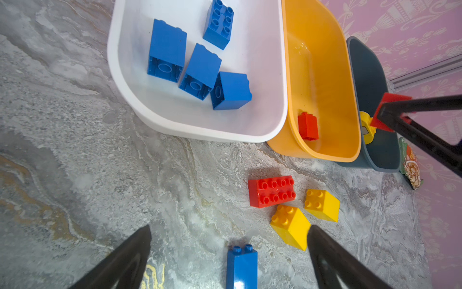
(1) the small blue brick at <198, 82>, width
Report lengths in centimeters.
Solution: 3.1 cm
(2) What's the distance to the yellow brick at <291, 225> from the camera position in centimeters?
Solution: 19.8 cm
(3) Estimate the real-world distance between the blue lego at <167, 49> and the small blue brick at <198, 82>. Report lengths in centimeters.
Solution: 3.9 cm
